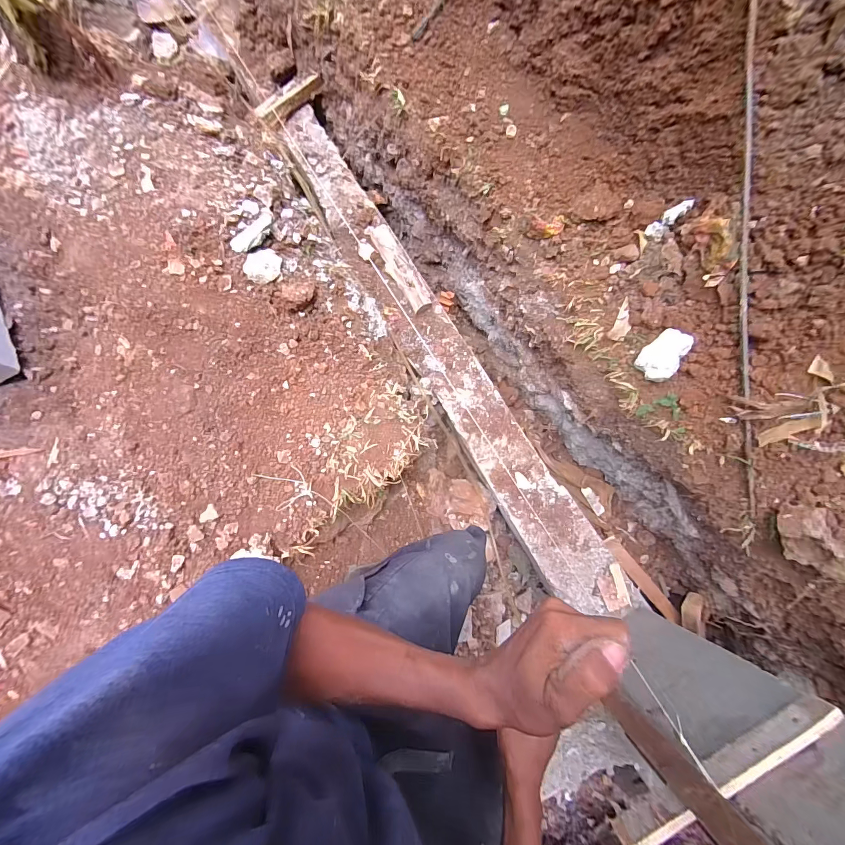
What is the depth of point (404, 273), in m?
1.060
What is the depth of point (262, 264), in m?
0.793
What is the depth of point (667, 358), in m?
0.727
